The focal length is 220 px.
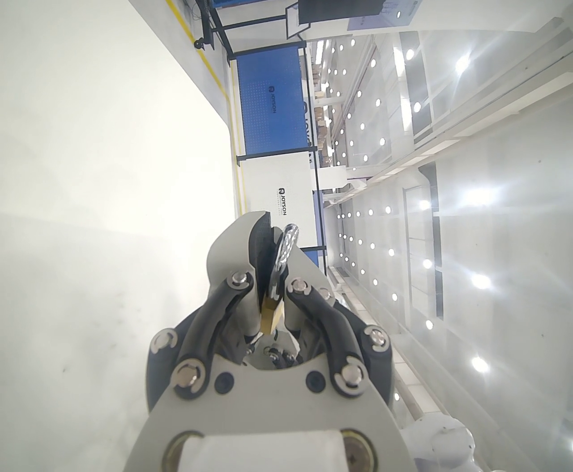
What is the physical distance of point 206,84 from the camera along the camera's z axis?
2.239 meters

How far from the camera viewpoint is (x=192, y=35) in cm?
193.6

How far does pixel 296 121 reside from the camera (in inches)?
116.84

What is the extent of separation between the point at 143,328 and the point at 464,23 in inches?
179.75

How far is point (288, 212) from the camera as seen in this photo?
10.326 feet

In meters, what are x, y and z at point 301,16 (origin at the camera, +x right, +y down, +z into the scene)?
(0.224, -2.163, 1.980)

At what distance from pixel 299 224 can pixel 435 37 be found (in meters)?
5.059

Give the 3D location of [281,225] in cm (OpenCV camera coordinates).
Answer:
(4.7, -15.4, 319.7)

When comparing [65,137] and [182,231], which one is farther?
[182,231]

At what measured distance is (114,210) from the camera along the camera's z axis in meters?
0.237

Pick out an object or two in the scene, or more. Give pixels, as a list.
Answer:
- steel shackle (286, 243)

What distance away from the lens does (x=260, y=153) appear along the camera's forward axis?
122.57 inches

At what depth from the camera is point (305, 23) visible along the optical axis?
2.050 m

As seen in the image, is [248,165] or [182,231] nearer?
[182,231]

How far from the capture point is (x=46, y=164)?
0.165 meters

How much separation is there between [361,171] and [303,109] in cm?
504.4

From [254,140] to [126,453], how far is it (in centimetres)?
333.0

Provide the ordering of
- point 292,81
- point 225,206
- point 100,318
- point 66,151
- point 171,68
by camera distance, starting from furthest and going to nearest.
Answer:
point 292,81, point 225,206, point 171,68, point 100,318, point 66,151
